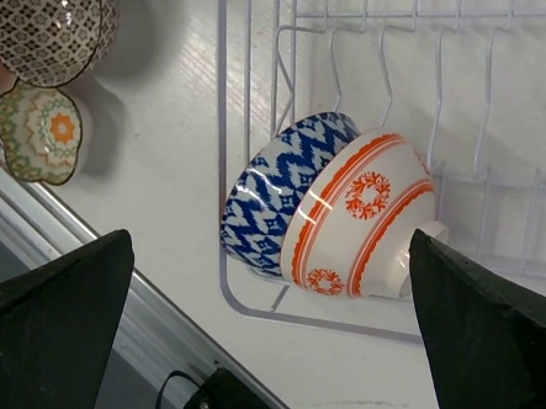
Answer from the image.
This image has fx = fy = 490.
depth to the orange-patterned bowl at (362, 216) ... 24.9 cm
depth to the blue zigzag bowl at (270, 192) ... 26.4 cm
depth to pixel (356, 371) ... 42.2 cm
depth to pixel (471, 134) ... 34.0 cm
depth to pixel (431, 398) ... 40.5 cm
